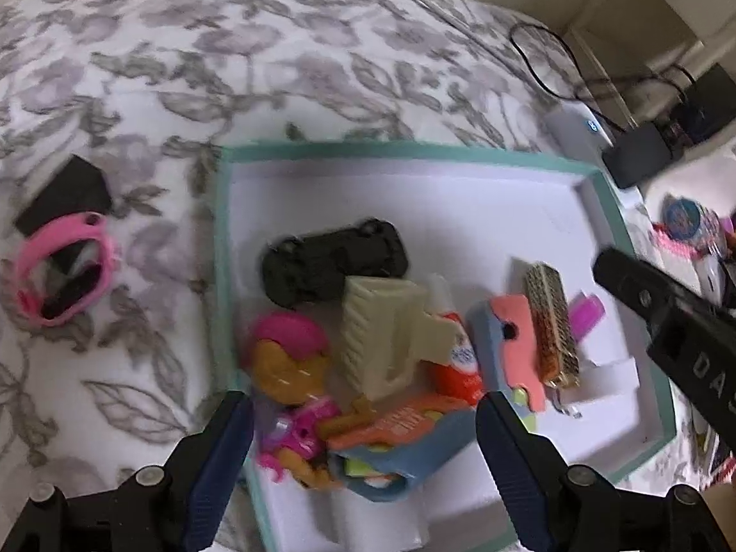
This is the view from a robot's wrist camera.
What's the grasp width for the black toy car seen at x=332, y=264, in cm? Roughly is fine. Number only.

4

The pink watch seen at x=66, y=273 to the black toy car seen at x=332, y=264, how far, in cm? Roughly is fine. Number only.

15

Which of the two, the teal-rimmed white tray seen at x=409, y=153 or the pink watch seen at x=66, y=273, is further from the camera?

teal-rimmed white tray

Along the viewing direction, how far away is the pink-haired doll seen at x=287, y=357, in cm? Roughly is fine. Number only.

16

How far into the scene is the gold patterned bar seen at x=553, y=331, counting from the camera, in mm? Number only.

212

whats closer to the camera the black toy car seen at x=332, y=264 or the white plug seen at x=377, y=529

white plug

